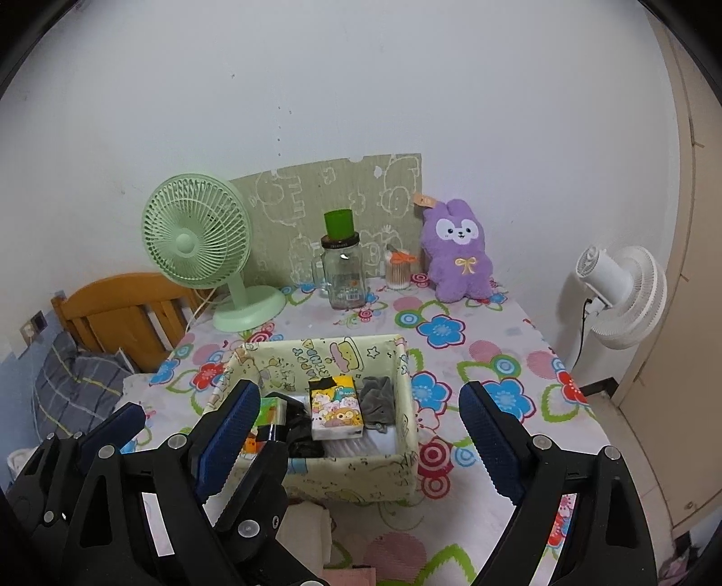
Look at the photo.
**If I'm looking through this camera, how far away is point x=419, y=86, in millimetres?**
429 mm.

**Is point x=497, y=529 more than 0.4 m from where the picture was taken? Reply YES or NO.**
NO.

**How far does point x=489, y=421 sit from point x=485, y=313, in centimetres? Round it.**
43 cm.

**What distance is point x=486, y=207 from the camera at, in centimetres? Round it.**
57 cm.

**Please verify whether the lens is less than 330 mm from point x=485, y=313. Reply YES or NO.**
NO.

